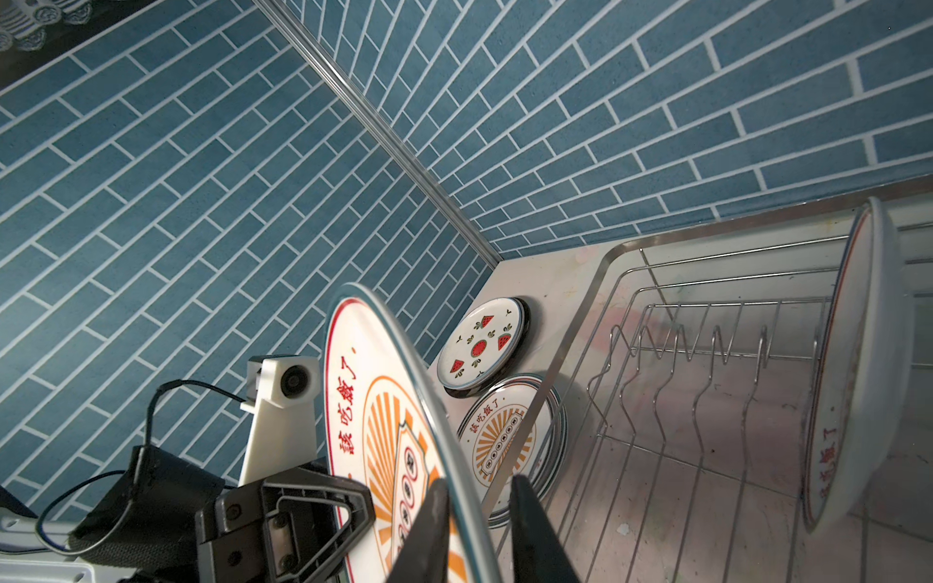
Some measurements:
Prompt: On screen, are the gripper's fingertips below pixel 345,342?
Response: yes

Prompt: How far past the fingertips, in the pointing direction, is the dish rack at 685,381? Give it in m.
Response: 0.222 m

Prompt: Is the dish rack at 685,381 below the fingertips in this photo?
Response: no

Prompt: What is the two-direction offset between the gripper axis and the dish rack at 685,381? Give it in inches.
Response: 9.2 in to the right; 5.7 in down

